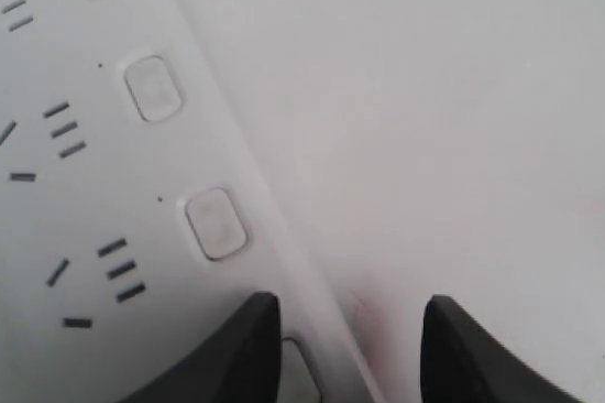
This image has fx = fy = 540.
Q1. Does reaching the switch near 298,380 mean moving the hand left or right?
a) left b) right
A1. a) left

